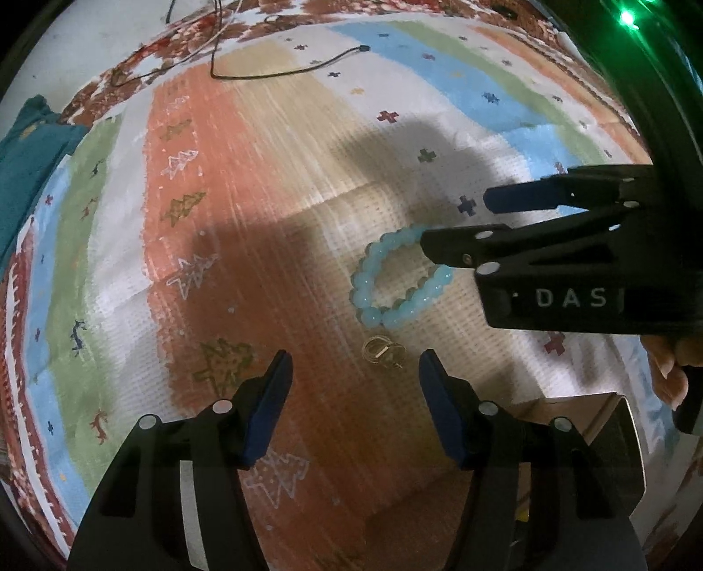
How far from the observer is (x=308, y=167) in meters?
0.187

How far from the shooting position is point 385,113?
0.681 ft

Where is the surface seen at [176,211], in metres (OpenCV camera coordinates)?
(-0.143, -0.063, 0.173)

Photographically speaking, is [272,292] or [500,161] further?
[500,161]

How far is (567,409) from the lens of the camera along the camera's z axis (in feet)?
0.329

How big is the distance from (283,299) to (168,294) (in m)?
0.084

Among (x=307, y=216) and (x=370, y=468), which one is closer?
(x=370, y=468)

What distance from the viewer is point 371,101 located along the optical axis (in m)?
0.215

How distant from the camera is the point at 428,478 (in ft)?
0.393

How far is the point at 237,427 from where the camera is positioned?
71 mm

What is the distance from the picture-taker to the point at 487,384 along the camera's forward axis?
0.451 ft

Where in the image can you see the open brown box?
(615, 421)

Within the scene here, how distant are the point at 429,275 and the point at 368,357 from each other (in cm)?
6.1

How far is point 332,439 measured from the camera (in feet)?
0.413

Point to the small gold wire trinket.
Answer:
(382,353)

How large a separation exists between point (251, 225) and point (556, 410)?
8.68 inches

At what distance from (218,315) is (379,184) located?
0.138 metres

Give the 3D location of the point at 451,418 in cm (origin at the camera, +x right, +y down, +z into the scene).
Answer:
(3.2, 4.3, 7.8)

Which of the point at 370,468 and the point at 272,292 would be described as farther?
the point at 272,292
